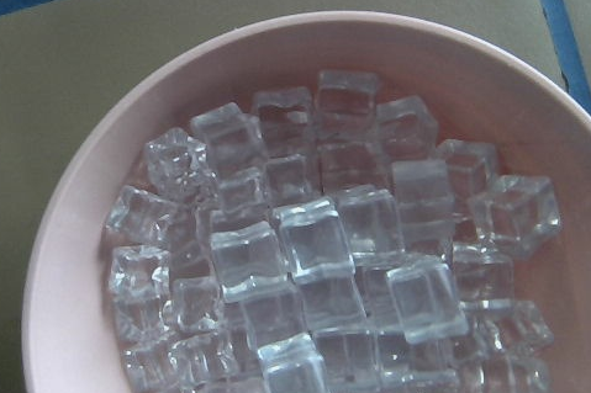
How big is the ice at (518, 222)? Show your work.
Physical size ≈ 3.1 cm
Opposite edges: (504, 175), (529, 256)
Size in pixels = sqrt((529 - 504)^2 + (256 - 175)^2) = 85 px
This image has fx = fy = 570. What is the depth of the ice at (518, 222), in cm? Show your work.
Depth = focal length * physical size / size in pixels = 570 * 3.1 / 85 = 20.8 cm
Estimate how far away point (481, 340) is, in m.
0.22
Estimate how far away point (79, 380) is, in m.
0.21
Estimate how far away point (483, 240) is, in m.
0.21
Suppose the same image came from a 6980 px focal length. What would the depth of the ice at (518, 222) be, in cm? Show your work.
Depth = focal length * physical size / size in pixels = 6980 * 3.1 / 85 = 254.6 cm
